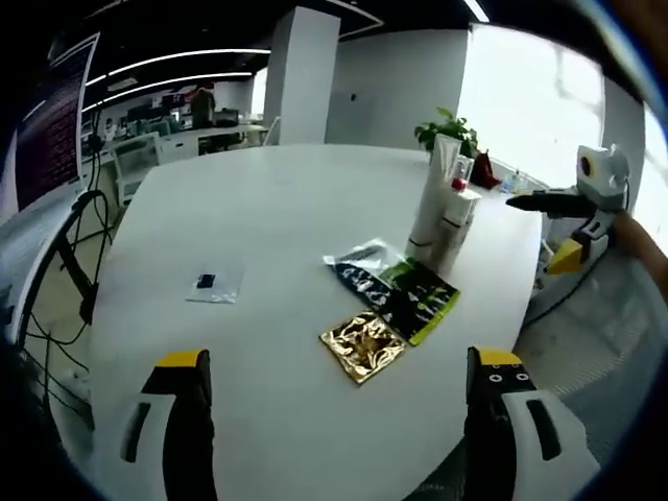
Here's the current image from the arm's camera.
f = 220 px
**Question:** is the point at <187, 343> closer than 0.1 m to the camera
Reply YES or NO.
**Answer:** NO

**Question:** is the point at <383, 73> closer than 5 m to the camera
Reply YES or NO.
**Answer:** YES

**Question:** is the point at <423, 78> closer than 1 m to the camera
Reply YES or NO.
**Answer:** NO

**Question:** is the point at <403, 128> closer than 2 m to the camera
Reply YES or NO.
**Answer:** NO

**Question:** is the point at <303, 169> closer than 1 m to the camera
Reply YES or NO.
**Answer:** YES

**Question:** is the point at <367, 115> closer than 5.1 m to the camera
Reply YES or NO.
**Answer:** YES

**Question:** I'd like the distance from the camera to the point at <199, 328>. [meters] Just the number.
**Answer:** 0.18

